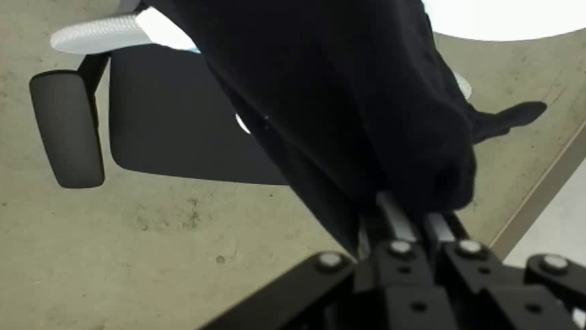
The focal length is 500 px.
Depth estimate for pixel (179, 247), please. -> around 1.77 metres
how far is it pixel (199, 84) to pixel (260, 217) -> around 0.79 metres
If you measured straight from pixel (503, 104) to pixel (283, 212) with a ruler, what would you get? -> around 0.84 metres
From this vantage point, how far off is pixel (486, 14)? -> around 0.75 metres
Is pixel (199, 84) more than 3 metres from where the picture was taken? -> no
Where along the depth axis is pixel (503, 104), counting from the camera? -> around 1.67 metres
Give me the depth of pixel (260, 217). -> around 1.75 metres
